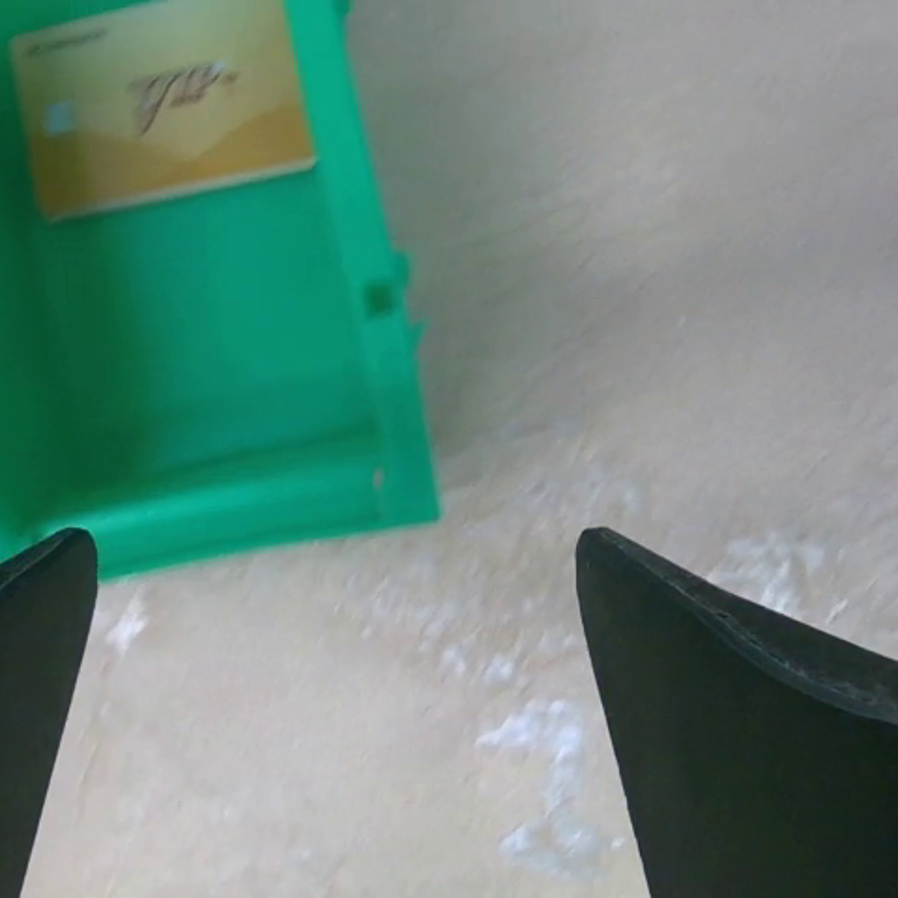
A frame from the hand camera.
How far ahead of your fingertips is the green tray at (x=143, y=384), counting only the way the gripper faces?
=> Approx. 96 mm
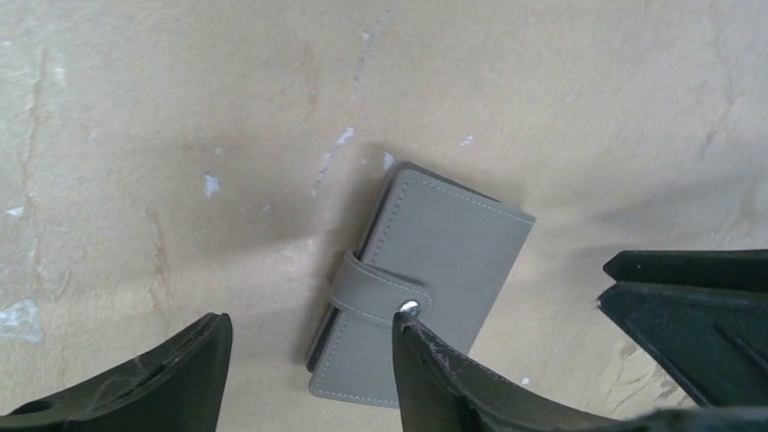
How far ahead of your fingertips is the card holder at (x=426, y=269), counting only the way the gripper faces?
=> Approx. 36 mm
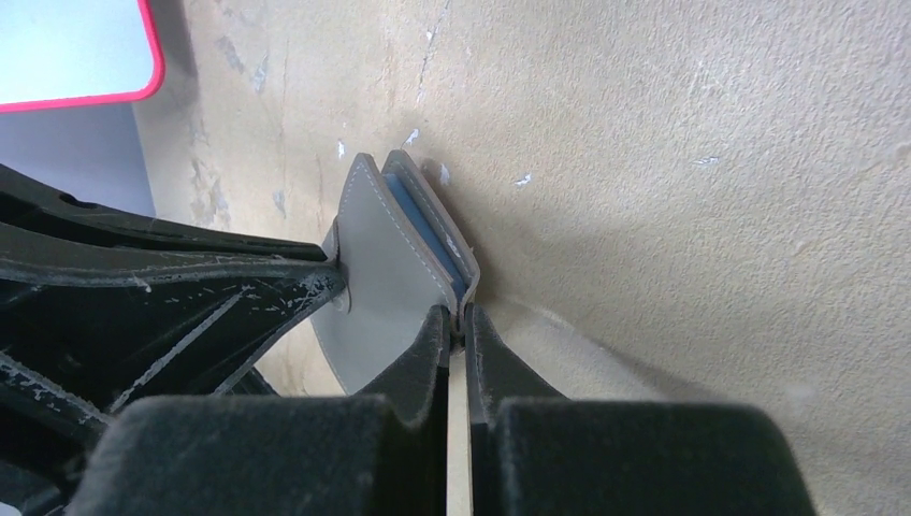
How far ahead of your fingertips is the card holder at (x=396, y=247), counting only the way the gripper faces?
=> Approx. 19 mm
